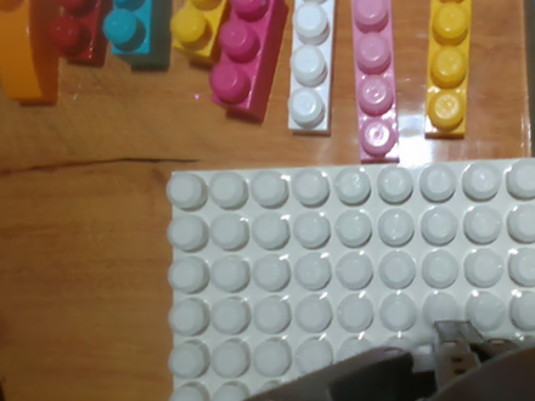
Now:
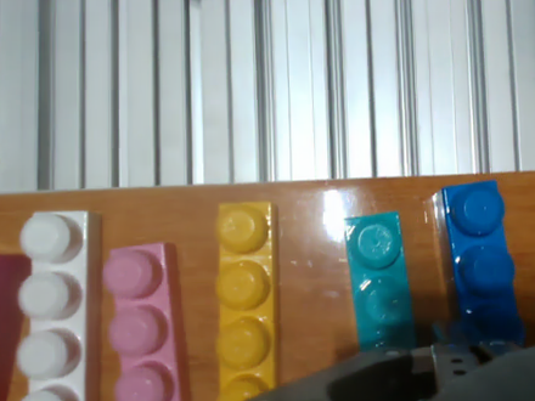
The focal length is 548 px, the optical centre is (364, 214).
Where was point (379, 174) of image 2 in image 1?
out of view
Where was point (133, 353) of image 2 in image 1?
[370, 64]
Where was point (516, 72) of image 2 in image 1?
out of view
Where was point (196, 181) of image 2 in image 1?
out of view
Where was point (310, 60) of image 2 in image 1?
out of view
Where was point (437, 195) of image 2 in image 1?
out of view
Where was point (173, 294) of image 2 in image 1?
[393, 35]
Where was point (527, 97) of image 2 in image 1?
out of view
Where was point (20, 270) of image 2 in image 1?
[283, 12]
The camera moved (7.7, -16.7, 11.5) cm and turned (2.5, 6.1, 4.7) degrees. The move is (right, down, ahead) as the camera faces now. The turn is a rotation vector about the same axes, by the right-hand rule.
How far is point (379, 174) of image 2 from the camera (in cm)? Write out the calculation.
In image 1: out of view, so can't triangulate
Depth by eye: about 34.3 cm
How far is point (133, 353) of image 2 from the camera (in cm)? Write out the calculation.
In image 1: (370, 64)
Lens distortion: small
With the camera's turn undone = (370, 64) rotated by (-2.5, -6.1, -4.7) degrees = (301, 91)
Disparity in y = 91 - 353 = -262 px
Pixels from centre = 91 - 214 = -123 px
Depth = (focal length * move down - pixels from centre * move ahead) / disparity = (548 * (-16.7) - (-123) * 11.5) / (-262) = (-9151.6 - (-1414.5)) / (-262) = -7737.1 / (-262) = 29.5 cm
